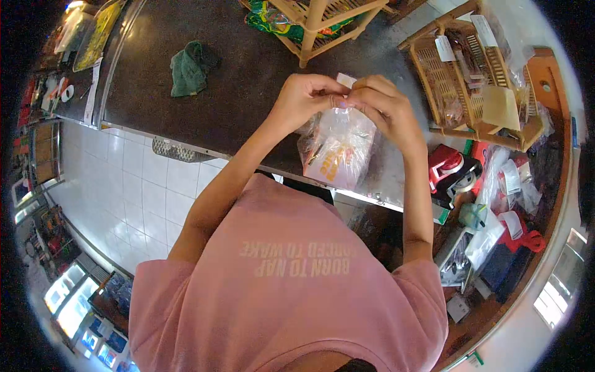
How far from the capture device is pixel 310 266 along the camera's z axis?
0.194 meters

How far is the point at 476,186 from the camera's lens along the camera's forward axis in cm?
48.6

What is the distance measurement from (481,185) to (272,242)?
2.466 feet

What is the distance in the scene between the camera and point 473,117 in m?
0.270

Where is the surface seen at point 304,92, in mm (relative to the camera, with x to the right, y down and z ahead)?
(2, -115, 220)

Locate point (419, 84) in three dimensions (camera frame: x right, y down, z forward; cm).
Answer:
(33.4, -28.7, 41.6)

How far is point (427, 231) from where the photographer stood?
0.294 meters

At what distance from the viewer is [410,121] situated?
0.202 meters

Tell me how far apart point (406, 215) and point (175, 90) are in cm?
59.8

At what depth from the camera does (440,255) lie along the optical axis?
21.80 inches

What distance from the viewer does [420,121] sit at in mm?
446

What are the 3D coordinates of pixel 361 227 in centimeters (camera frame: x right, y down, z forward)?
(43.1, 31.7, 134.9)

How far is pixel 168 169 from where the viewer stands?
45.98 inches

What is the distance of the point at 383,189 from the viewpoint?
19.74 inches

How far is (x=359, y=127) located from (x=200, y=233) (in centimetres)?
31.8

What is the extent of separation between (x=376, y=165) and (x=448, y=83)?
0.380 metres
